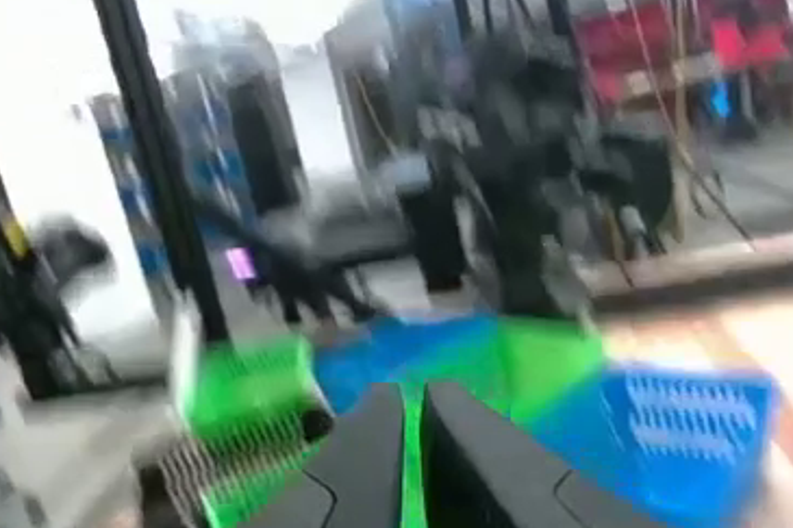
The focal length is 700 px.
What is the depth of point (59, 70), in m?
2.81
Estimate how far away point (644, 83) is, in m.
3.29
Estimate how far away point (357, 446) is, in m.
0.08
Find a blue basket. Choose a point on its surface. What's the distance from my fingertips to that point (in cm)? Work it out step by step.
Where the fingertips would meet: at (410, 408), depth ≈ 10.9 cm
Blue basket: at (657, 429), depth ≈ 48.1 cm
Ahead = object depth - fingertip depth = 48.1 - 10.9 = 37.2 cm
Right of the fingertips ≈ 20.7 cm
Down from the fingertips ≈ 7.8 cm
Straight-line distance = √(ahead² + right² + down²) = √(37.2² + 20.7² + 7.8²) = 43.3 cm
